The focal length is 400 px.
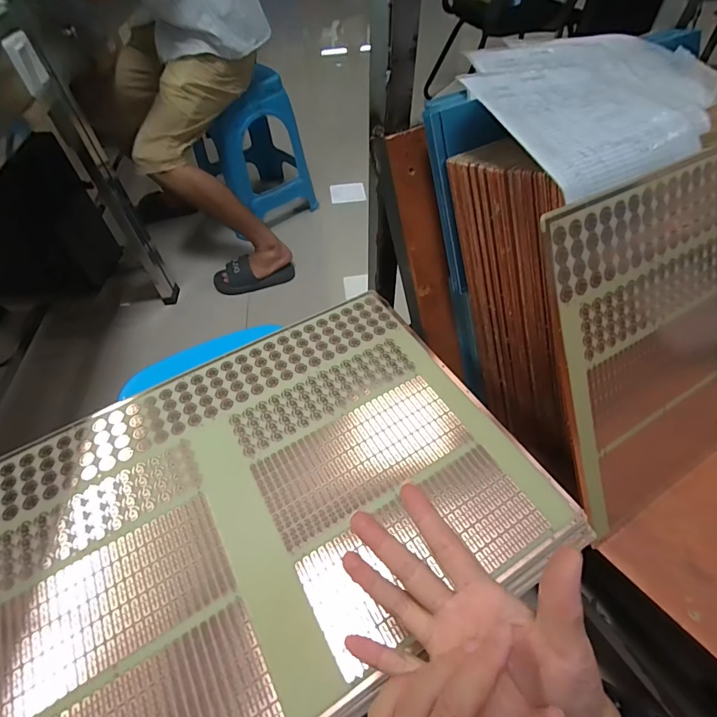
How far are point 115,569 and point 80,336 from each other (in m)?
1.004

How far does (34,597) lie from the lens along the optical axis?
0.393m

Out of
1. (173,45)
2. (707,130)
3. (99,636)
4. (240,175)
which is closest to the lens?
(99,636)

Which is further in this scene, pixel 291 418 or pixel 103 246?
pixel 103 246

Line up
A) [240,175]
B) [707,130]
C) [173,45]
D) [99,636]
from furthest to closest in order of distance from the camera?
[240,175] → [173,45] → [707,130] → [99,636]

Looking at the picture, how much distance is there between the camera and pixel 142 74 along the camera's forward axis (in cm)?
119.7

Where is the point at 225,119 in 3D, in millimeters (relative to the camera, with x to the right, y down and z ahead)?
(-407, -731, 1235)

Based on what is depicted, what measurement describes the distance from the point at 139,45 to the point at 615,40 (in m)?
1.234

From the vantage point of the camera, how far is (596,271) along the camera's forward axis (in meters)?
0.411

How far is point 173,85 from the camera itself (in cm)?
107.1

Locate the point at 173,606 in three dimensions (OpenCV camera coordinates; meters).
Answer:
(-0.175, 0.235, 0.382)

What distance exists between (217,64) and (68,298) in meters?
0.766

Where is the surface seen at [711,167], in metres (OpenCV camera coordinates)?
(0.391, -0.211, 0.447)

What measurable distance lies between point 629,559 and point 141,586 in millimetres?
553

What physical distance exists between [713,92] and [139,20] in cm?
137.3

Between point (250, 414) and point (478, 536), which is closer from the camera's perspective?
point (478, 536)

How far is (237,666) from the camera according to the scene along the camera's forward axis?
351mm

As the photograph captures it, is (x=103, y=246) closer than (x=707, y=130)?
No

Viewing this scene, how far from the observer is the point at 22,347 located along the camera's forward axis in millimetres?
1082

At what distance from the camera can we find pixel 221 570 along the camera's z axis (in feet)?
1.301

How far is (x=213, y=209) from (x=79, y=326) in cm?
52.2

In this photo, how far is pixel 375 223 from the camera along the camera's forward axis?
0.634 m

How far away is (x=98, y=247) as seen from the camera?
1.181 m
